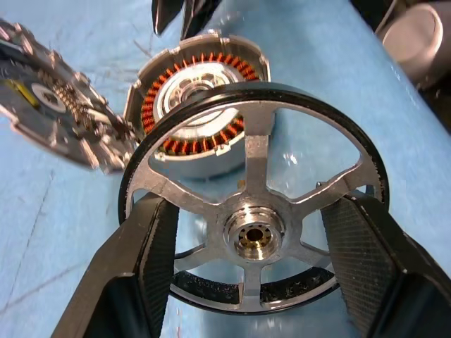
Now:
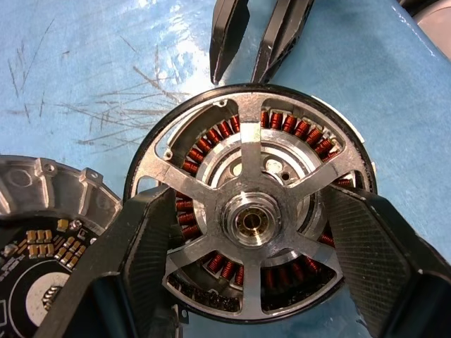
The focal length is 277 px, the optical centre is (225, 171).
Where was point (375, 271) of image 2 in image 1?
on the gripper
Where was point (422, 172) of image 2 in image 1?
[332, 101]
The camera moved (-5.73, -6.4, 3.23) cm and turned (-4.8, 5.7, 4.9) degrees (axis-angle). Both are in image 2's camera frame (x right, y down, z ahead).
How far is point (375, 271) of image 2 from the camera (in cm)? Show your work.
In image 1: it moves with the camera, so can't triangulate
Estimated depth ≈ 7.0 cm
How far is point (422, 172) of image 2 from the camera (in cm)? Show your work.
In image 1: (332, 101)
Lens distortion: small
Without the rotation = (332, 101) rotated by (4.8, -5.7, -4.9) degrees = (297, 71)
Shift in x = 297 - 422 = -125 px
Pixels from centre = 297 - 225 = 72 px
Depth = (focal length × move right - pixels from centre × move ahead) / shift = (277 × (-5.73) - 72 × 3.23) / (-125) = (-1587.21 - 232.56) / (-125) = -1819.77 / (-125) = 14.6 cm
